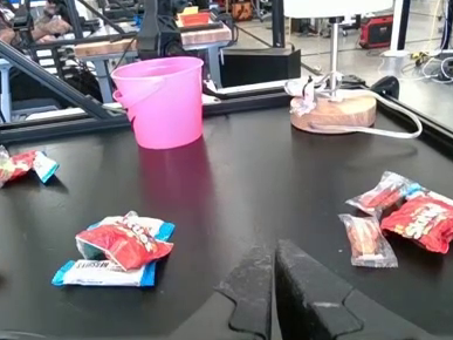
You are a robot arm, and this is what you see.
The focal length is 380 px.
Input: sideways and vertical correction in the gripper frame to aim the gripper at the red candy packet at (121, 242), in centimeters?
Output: 11.1 centimeters left / 10.1 centimeters down
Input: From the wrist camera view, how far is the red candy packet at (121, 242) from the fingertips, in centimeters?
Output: roughly 25.9 centimeters
